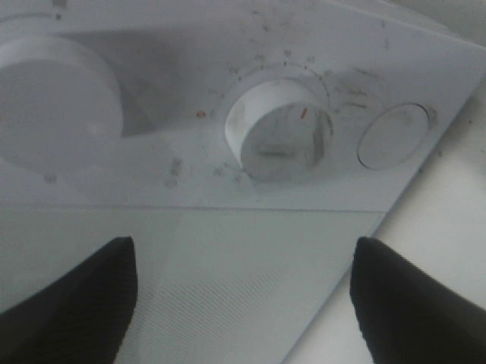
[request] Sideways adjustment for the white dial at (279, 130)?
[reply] right 0.5 inches
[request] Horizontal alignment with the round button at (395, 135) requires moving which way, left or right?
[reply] right
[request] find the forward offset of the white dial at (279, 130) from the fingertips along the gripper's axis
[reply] roughly 0.9 inches
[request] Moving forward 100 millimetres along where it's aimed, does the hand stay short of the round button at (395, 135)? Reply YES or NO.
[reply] NO
